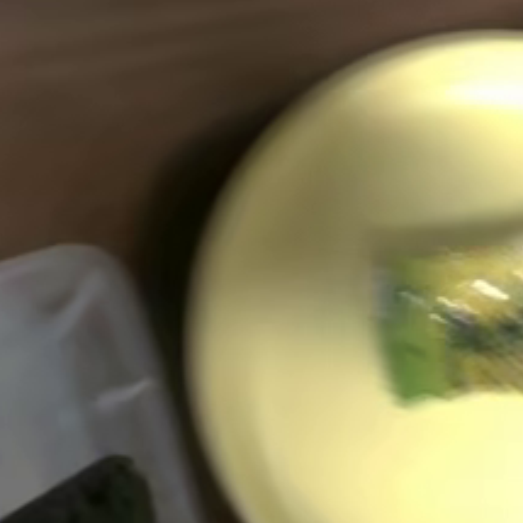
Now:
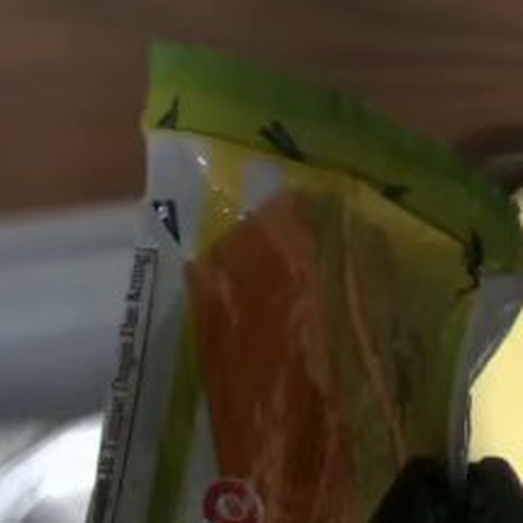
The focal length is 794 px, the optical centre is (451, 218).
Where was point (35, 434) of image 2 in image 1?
out of view
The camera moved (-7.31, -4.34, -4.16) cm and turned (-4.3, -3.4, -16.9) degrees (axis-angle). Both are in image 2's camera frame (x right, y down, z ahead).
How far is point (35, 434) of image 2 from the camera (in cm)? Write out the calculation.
Same point in image 1: out of view, so can't triangulate
Depth by eye ≈ 26.6 cm
